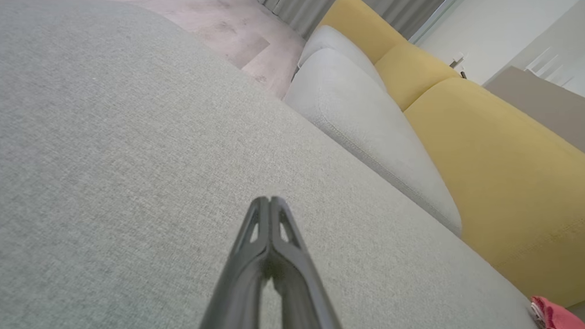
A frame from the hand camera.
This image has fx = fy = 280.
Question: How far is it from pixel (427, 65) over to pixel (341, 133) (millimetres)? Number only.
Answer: 1410

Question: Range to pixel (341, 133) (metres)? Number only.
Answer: 0.665

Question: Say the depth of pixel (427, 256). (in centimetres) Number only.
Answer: 35.1

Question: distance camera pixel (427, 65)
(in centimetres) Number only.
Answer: 178.3

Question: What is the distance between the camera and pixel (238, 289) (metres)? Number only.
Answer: 0.063

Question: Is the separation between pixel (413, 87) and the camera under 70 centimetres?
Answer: nope

